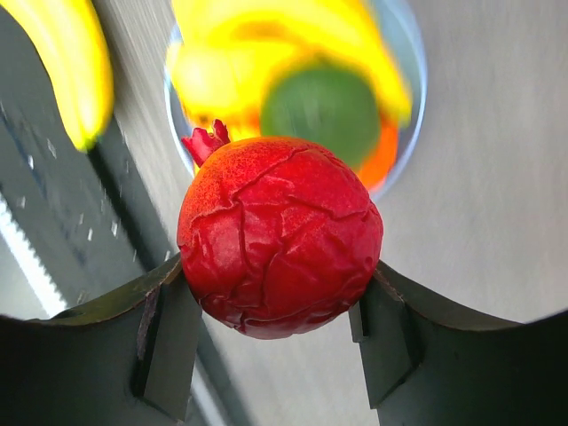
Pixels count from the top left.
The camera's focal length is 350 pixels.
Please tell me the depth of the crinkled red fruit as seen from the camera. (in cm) 9.1
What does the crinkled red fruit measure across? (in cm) 6.2
